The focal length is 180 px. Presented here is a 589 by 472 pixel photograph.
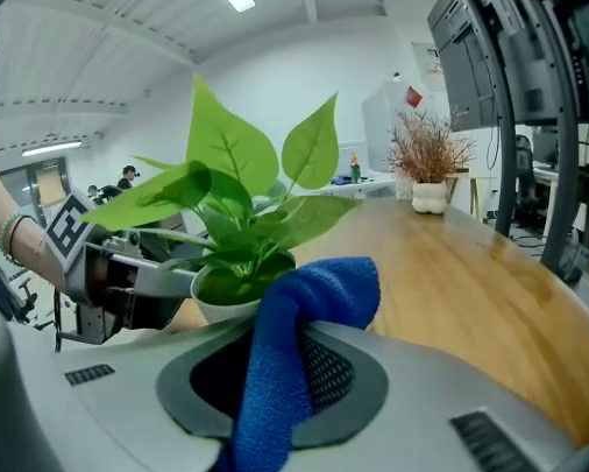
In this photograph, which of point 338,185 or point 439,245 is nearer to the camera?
point 439,245

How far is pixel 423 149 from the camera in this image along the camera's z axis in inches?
14.12

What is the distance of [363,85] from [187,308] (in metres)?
2.282

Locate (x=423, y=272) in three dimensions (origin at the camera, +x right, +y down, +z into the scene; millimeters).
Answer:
(189, 53, 227)

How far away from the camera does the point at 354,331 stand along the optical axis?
0.083 metres

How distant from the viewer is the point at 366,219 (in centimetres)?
46.5

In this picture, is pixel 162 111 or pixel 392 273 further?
pixel 162 111

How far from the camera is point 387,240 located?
13.26 inches

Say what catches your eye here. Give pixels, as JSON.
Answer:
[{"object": "blue cloth", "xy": [281, 372]}]

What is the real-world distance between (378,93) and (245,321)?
1.804 metres

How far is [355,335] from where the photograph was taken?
0.079 metres

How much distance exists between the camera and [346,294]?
110 mm

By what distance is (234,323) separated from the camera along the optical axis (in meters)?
0.089

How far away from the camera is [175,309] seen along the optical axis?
16.6 centimetres

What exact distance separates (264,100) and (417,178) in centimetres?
202.5

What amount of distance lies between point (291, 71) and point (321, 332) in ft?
7.812

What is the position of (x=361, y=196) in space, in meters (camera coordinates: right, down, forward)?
(0.410, -0.239, 1.027)

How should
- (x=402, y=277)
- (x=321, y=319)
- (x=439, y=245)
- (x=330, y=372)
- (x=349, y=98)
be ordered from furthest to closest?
1. (x=349, y=98)
2. (x=439, y=245)
3. (x=402, y=277)
4. (x=321, y=319)
5. (x=330, y=372)
